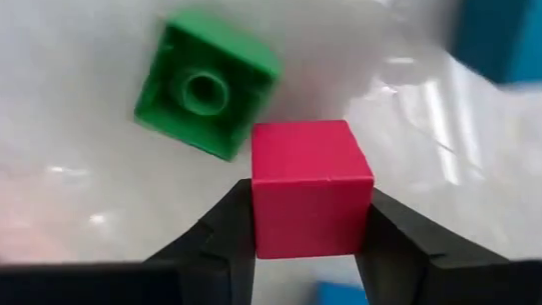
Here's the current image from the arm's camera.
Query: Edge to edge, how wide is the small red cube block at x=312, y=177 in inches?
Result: 1
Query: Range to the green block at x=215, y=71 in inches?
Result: 3
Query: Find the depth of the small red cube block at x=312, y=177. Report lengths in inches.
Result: 3
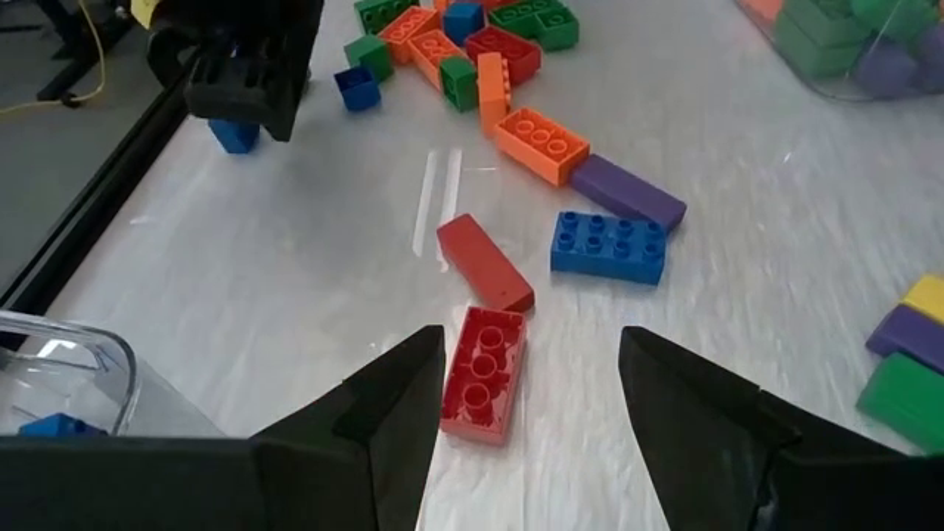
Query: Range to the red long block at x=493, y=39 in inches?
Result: 17
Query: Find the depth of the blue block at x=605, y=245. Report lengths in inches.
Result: 11
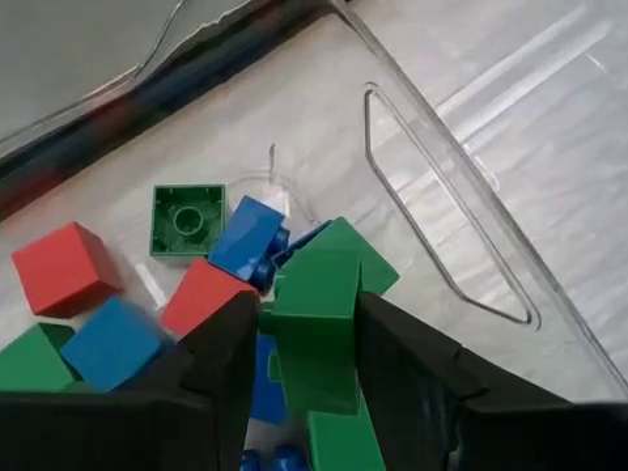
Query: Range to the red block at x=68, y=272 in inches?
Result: 7
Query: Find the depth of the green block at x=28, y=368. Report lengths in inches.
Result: 7
